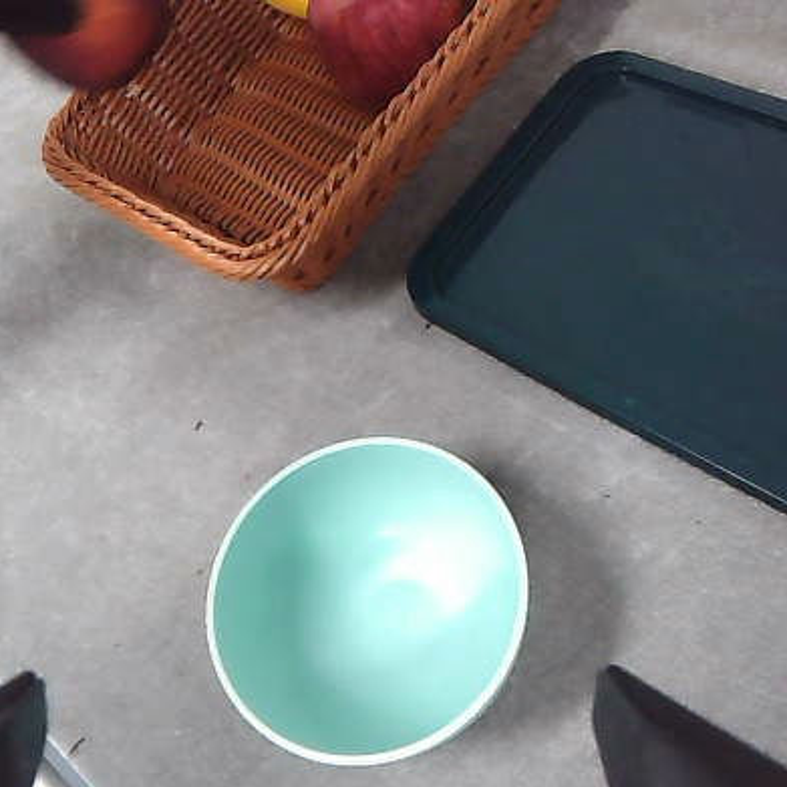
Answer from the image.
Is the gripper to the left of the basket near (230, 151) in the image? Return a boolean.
false
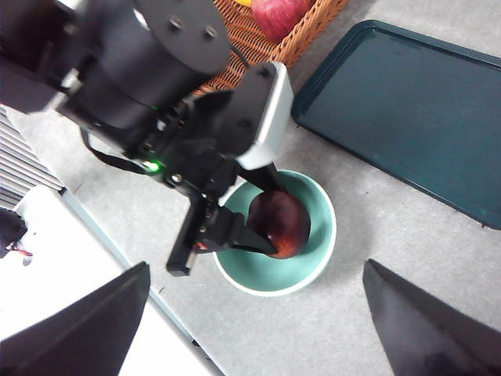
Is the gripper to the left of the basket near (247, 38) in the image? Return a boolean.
false
